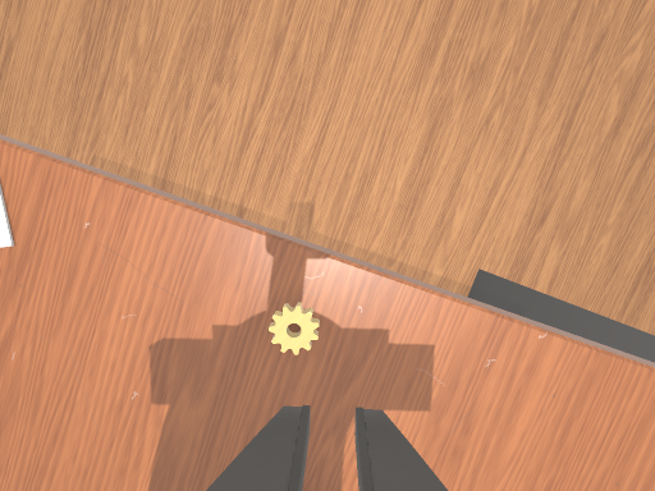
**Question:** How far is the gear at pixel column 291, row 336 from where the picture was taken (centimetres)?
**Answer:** 18.7 centimetres

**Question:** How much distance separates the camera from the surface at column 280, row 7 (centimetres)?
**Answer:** 100.4 centimetres

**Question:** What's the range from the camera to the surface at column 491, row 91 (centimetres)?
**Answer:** 102.9 centimetres

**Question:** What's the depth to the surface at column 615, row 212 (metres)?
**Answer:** 1.069 metres

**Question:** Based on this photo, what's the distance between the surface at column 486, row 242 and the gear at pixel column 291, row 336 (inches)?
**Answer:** 41.2 inches

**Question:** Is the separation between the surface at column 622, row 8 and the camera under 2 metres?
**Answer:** yes

